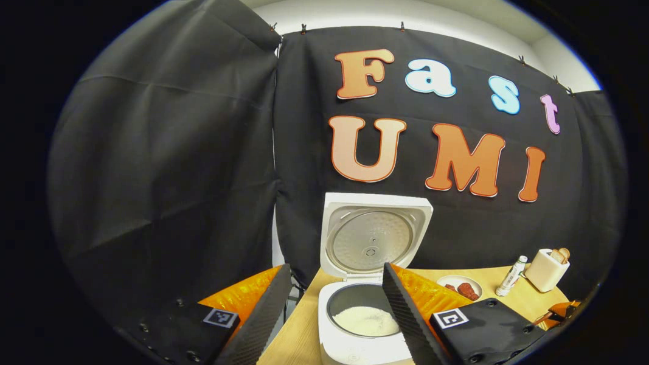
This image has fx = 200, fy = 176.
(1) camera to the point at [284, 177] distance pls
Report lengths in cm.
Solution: ~99 cm
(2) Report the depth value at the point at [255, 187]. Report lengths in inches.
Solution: ~33 in
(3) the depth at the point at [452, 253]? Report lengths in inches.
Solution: ~27 in
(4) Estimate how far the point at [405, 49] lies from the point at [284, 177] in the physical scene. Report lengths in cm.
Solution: ~95 cm
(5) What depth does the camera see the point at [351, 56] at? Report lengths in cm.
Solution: ~75 cm
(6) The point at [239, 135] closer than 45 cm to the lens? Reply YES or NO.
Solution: NO
